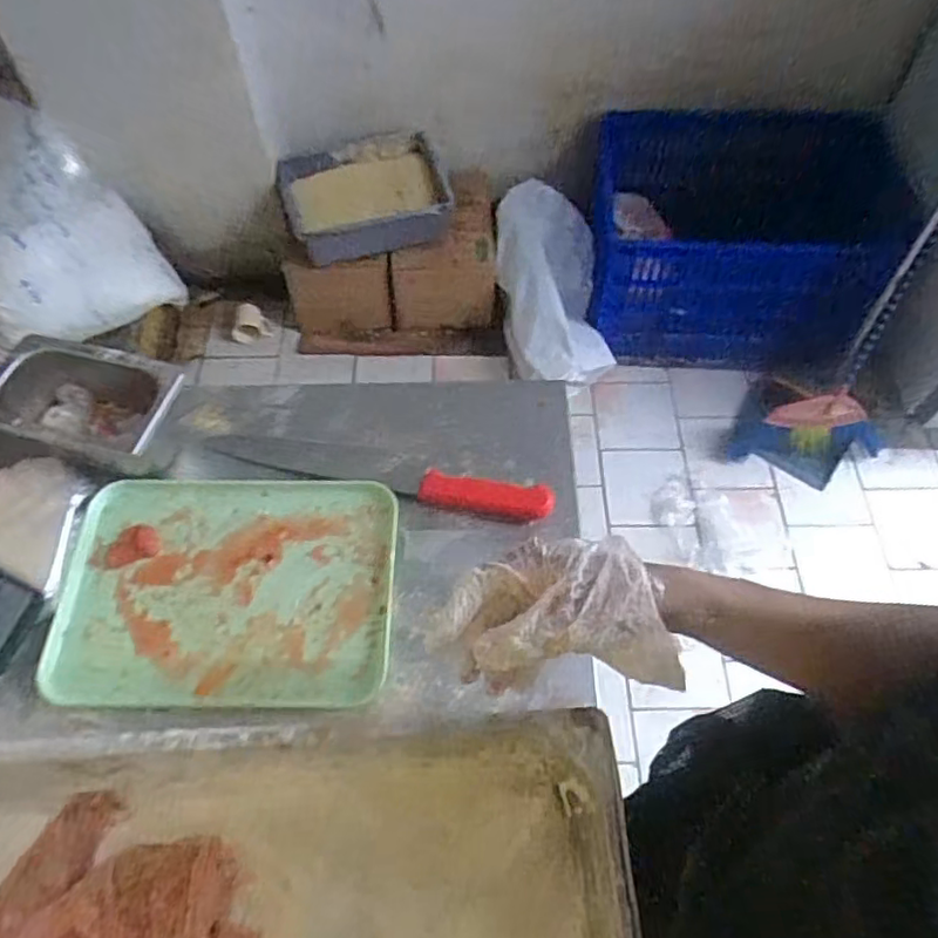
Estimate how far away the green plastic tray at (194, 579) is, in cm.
66.2
